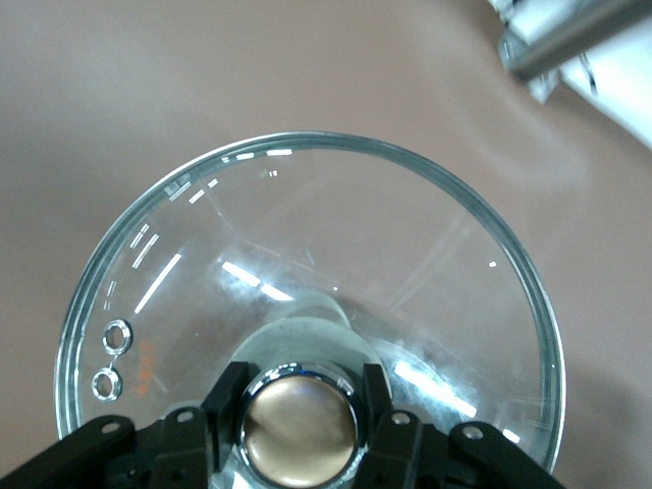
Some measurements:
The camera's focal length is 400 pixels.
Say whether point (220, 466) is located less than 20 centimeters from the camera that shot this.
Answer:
yes
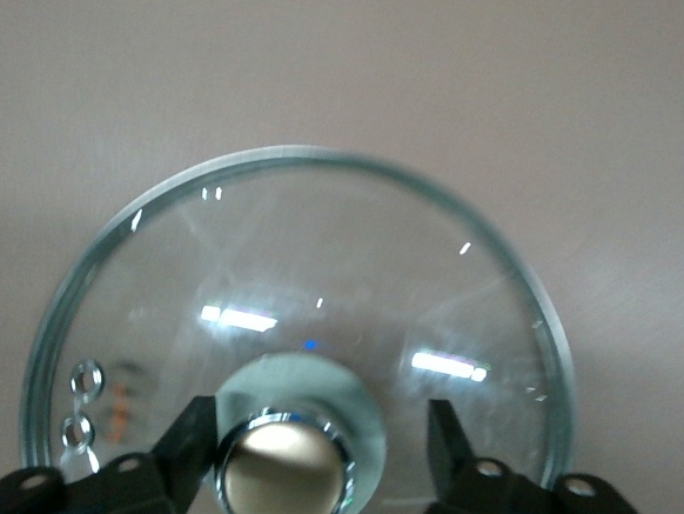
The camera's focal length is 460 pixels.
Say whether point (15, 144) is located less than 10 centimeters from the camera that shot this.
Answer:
no
